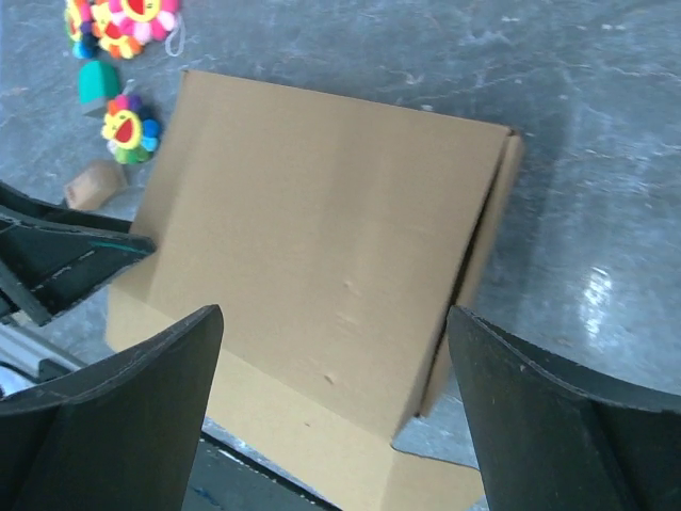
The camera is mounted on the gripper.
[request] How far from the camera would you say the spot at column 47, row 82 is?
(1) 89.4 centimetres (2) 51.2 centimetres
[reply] 2
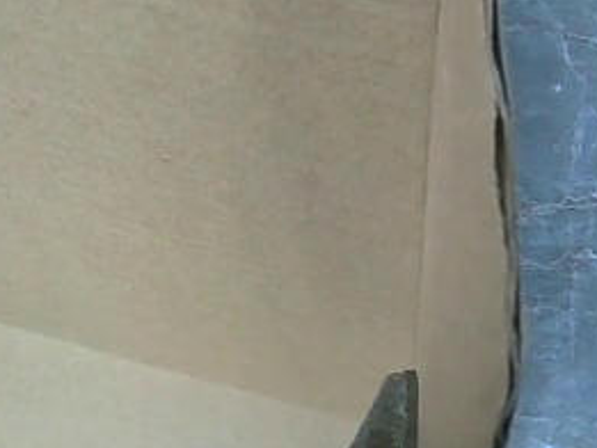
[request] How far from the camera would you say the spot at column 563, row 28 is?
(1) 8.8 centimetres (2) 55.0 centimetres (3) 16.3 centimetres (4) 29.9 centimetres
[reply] 4
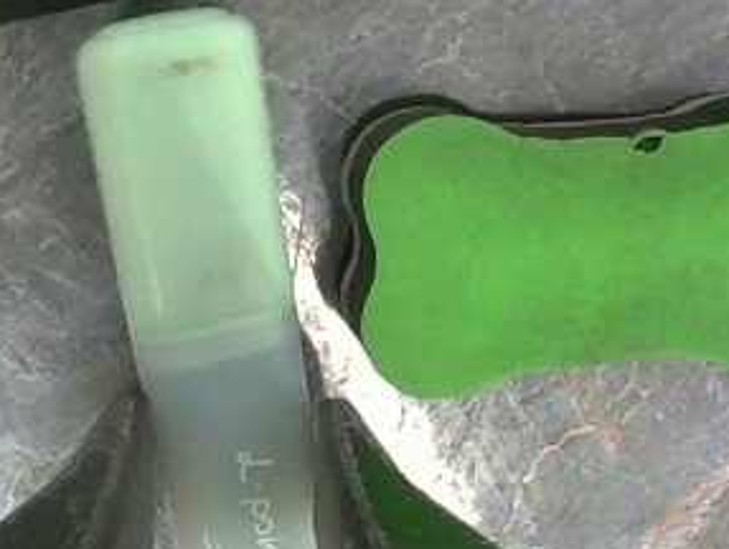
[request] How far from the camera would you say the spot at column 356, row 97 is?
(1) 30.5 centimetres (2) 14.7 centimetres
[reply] 2
